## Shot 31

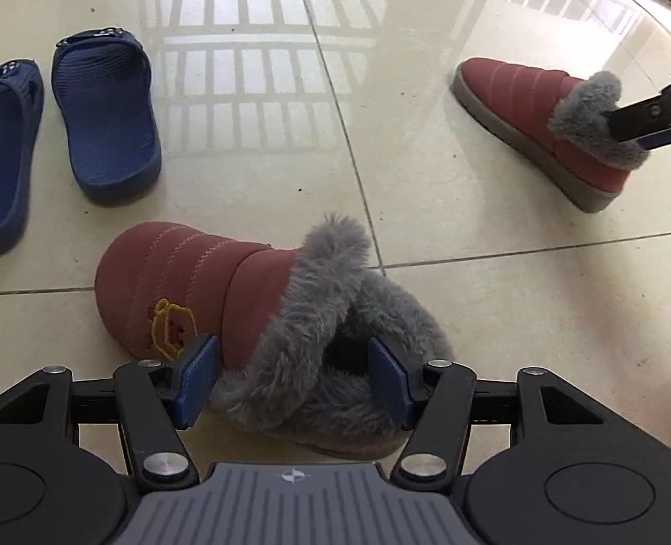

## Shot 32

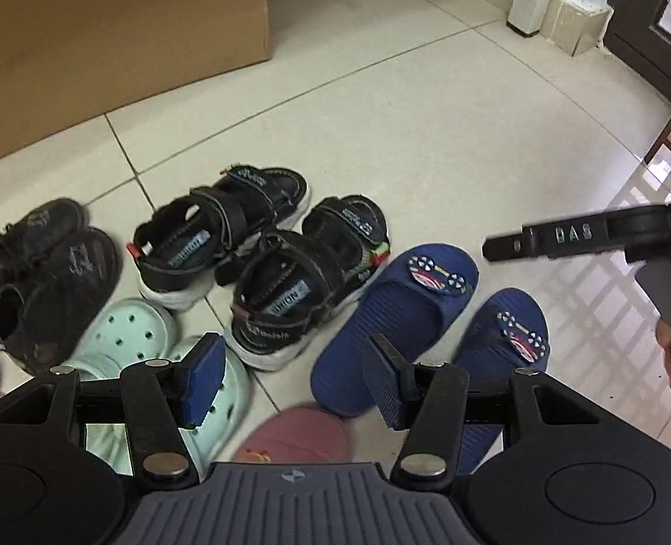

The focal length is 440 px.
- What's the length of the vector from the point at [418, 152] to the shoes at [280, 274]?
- 10 in
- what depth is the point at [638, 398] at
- 15 in
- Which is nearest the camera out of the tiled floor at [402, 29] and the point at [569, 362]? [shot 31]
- the point at [569, 362]
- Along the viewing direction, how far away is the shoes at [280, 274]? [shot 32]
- 14 in
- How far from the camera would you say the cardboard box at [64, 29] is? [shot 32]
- 15 in
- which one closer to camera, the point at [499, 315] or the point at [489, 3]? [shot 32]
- the point at [499, 315]
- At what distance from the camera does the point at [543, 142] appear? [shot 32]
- 21 in
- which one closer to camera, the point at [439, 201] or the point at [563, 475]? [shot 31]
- the point at [563, 475]
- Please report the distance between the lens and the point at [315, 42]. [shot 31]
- 15 in
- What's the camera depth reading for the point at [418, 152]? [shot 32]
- 20 in
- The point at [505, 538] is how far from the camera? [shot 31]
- 2 in
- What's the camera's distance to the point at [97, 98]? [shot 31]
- 11 in
